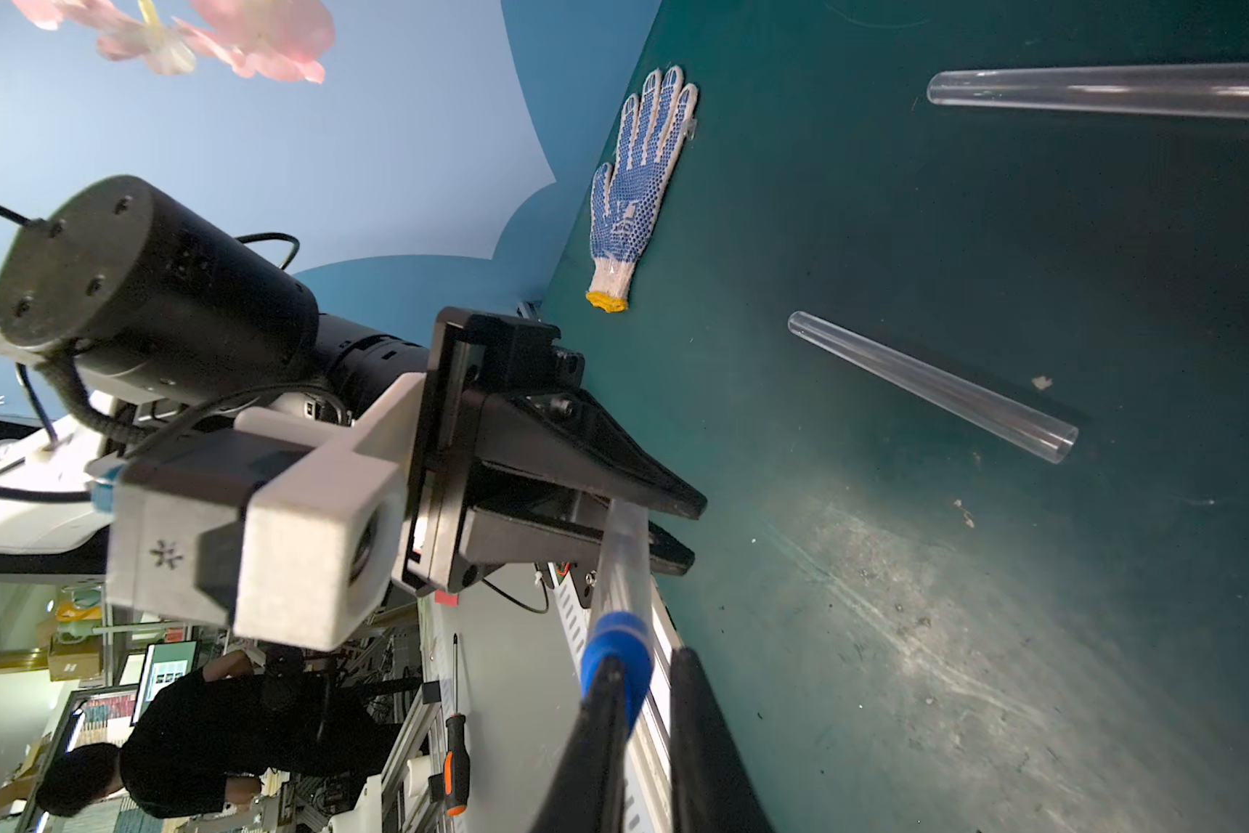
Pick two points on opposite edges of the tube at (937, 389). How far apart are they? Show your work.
Actual size ~ 15.0 cm
Opposite edges: (787, 323), (1070, 448)
Apparent size = sqrt((1070 - 787)**2 + (448 - 323)**2) = 309 px
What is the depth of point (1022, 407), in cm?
20.6
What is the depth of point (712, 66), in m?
0.41
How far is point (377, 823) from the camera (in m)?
0.79
